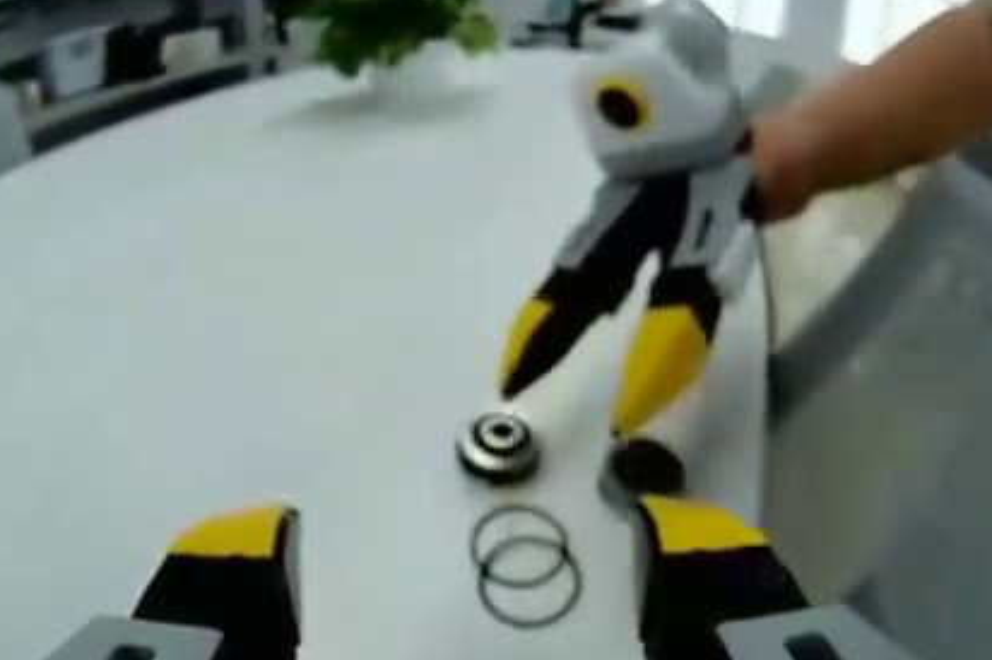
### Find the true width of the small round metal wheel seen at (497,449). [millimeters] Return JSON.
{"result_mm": 40}

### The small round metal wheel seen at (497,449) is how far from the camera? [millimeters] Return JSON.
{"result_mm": 236}

